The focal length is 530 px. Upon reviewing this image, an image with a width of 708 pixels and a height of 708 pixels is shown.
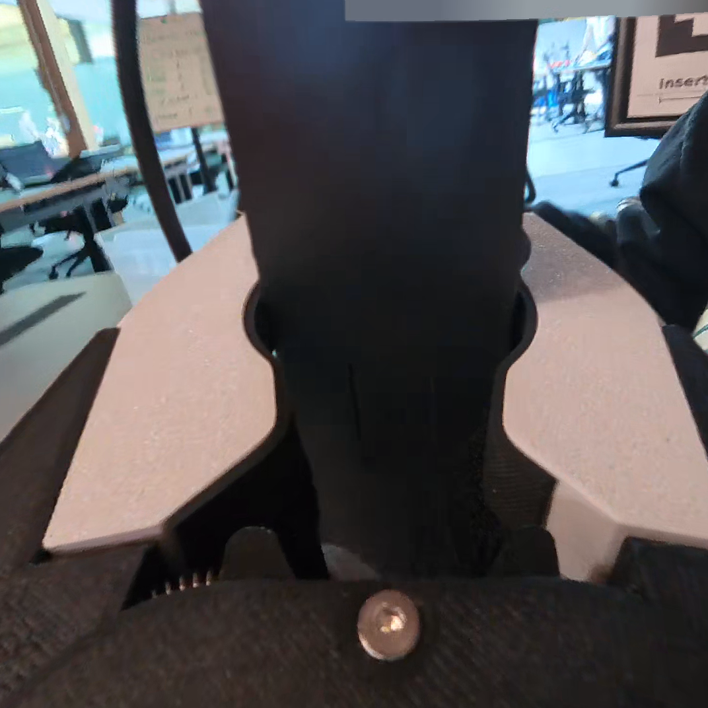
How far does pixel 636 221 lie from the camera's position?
0.390m

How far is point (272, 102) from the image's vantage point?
72 millimetres

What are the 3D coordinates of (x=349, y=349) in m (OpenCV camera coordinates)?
(0.000, -0.002, 0.099)

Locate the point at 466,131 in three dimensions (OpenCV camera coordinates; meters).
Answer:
(0.017, -0.032, 0.071)

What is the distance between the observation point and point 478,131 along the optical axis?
7.1 centimetres

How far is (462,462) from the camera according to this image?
11.2 centimetres

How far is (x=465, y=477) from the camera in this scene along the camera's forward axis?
0.374 ft

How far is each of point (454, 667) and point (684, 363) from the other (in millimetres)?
57

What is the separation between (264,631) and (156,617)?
0.034 feet

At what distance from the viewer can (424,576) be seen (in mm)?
125

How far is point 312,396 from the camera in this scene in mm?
109

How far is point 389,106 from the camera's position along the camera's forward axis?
0.070m

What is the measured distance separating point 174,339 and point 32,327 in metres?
0.718

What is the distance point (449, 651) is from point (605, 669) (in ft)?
0.044

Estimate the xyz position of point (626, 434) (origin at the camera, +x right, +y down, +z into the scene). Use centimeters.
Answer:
(3.7, 1.0, 7.2)

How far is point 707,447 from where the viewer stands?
0.229 feet
